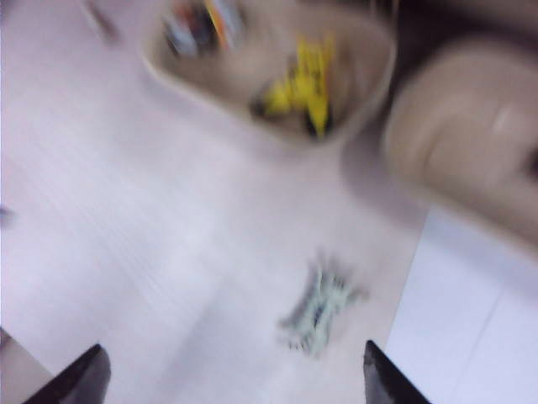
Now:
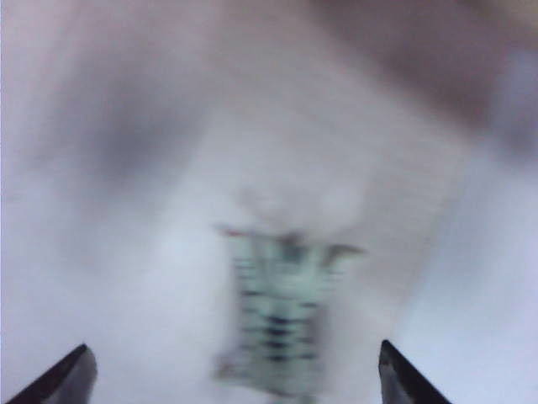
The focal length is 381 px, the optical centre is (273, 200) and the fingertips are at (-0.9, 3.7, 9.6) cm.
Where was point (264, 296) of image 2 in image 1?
[318, 299]
